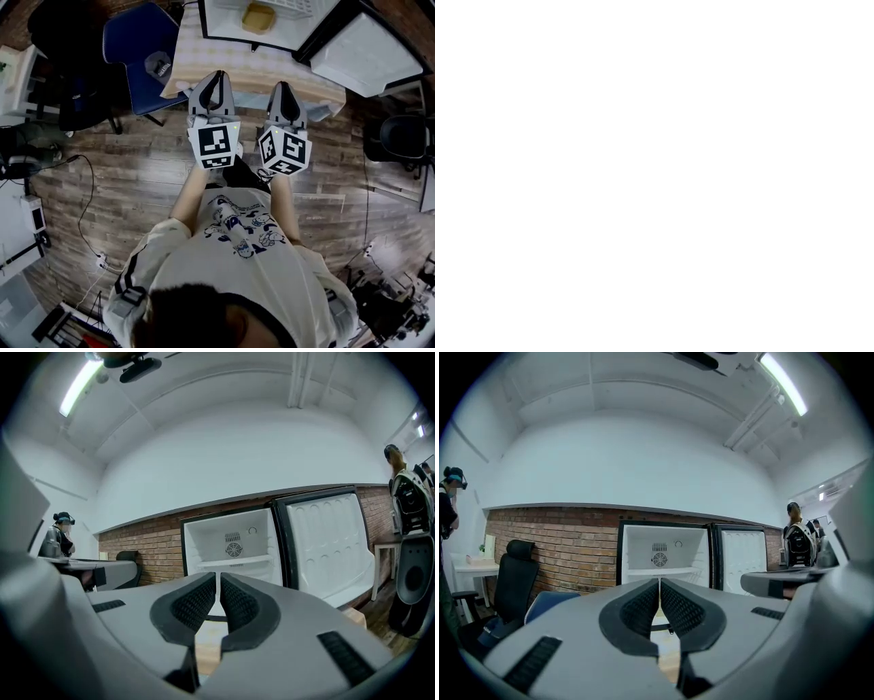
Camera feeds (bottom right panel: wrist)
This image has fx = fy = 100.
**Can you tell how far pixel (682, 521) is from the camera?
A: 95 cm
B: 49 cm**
A

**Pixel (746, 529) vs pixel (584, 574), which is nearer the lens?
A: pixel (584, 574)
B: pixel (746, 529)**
B

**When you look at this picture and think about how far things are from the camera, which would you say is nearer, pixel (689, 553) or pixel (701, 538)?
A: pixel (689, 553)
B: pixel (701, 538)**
B

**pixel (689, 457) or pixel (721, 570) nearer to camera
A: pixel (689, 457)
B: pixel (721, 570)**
B

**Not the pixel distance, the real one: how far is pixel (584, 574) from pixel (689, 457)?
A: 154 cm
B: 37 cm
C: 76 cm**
A

